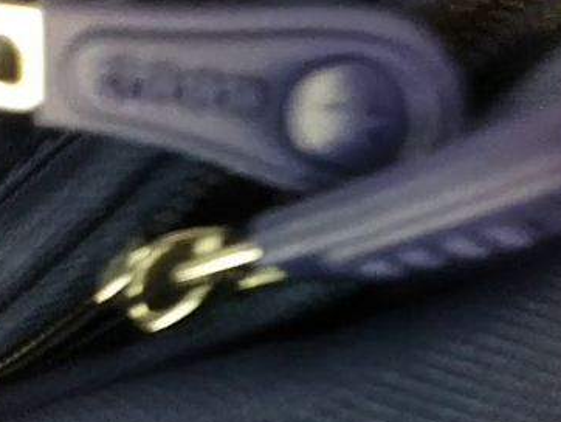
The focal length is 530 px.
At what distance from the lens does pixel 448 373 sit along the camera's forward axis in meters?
0.062

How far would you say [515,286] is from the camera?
0.064 m

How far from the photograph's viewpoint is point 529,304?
0.062 metres

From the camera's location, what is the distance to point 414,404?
62mm

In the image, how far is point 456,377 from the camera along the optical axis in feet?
0.202
